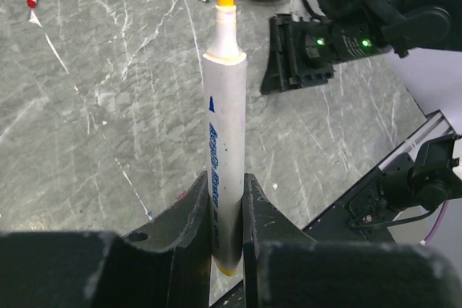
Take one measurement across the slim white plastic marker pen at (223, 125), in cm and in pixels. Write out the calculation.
Actual size ≈ 1.2 cm
Edges: (206, 125), (245, 125)
Size in pixels = 245 - 206 = 39 px
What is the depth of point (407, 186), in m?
0.48
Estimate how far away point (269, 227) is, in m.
0.08
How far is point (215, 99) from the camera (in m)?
0.09
